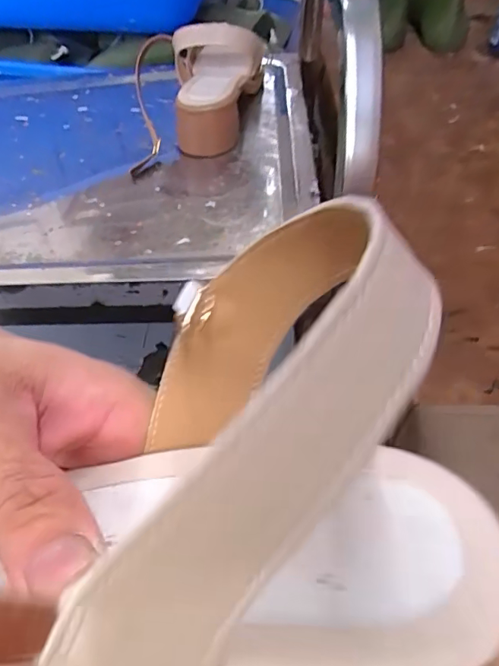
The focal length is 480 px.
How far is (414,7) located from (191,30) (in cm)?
44.7

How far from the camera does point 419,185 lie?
558 mm

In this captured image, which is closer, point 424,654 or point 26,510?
point 424,654

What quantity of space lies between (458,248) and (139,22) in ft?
2.134

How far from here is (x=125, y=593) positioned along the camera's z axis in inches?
2.22

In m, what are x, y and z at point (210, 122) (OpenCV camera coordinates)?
(-0.046, -0.211, 0.514)

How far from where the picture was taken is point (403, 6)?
0.790 metres

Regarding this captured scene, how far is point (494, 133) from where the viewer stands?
622 millimetres

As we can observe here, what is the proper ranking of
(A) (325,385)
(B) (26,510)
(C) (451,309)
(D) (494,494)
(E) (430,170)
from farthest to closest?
(E) (430,170) > (C) (451,309) > (D) (494,494) > (B) (26,510) > (A) (325,385)

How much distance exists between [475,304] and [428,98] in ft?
1.264

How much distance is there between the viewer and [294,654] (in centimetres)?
8.1

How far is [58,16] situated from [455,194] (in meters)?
0.672

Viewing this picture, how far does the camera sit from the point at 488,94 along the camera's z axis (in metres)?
0.701

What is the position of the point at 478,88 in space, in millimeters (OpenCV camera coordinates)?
(287, -310, 712)

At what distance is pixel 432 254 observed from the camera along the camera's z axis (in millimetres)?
486

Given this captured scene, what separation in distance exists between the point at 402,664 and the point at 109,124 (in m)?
0.651

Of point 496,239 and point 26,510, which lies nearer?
point 26,510

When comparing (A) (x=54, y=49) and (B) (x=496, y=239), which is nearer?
(B) (x=496, y=239)

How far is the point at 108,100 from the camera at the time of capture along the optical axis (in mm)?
659

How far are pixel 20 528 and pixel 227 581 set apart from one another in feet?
0.209

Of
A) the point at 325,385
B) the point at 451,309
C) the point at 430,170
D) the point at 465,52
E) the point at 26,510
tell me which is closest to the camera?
the point at 325,385

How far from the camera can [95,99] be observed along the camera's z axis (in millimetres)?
671

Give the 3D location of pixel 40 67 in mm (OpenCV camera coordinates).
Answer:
(-315, -388, 714)
